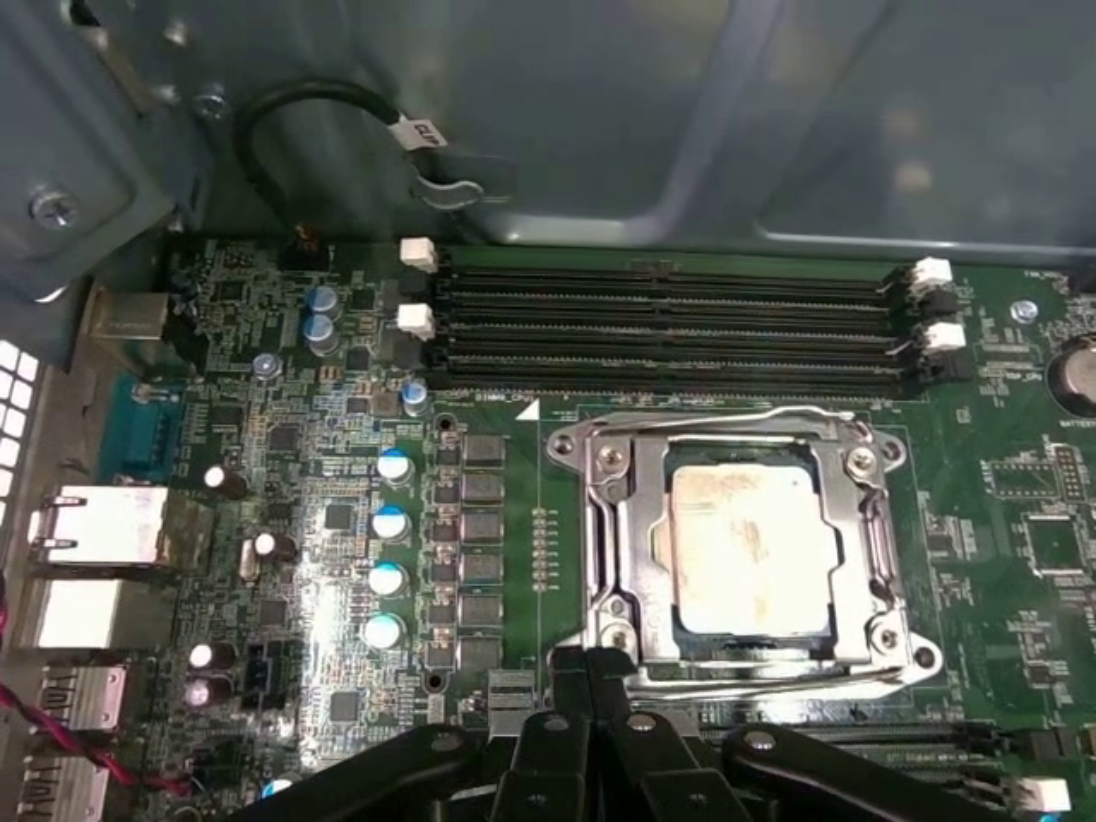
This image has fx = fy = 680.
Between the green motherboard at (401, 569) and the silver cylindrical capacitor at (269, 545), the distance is 3.2cm.
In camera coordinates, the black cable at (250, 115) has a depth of 14.7cm.
